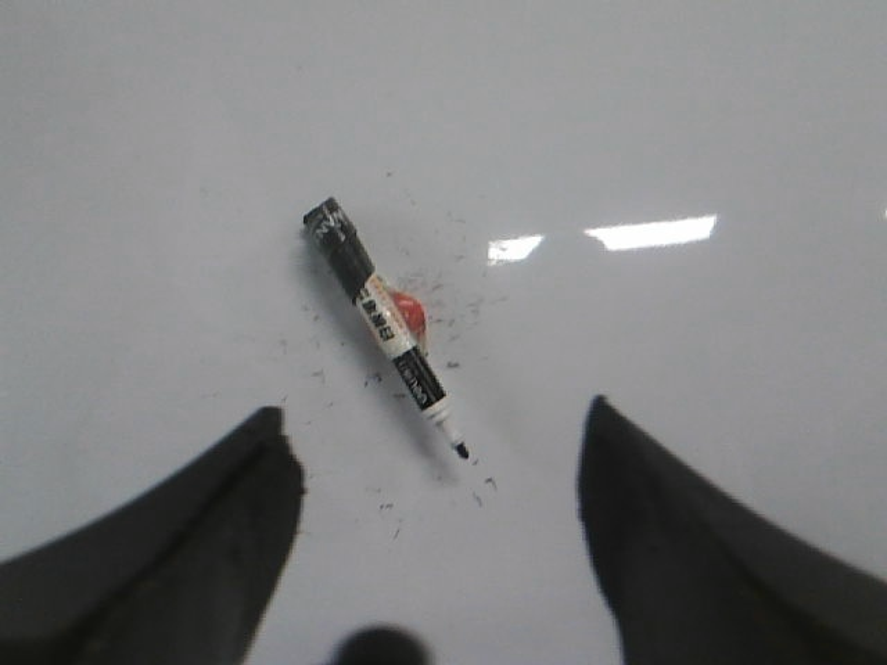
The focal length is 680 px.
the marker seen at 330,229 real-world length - 13 centimeters
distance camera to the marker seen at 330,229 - 32 centimeters
